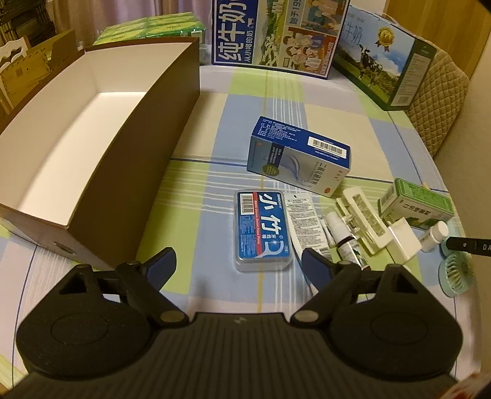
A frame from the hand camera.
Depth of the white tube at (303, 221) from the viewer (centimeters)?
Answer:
approx. 25.0cm
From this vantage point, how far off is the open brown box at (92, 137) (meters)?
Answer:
approx. 0.319m
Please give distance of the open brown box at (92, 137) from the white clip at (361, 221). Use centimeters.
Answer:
approx. 42.0cm
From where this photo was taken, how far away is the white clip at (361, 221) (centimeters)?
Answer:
approx. 23.8cm
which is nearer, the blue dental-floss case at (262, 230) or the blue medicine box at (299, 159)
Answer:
the blue dental-floss case
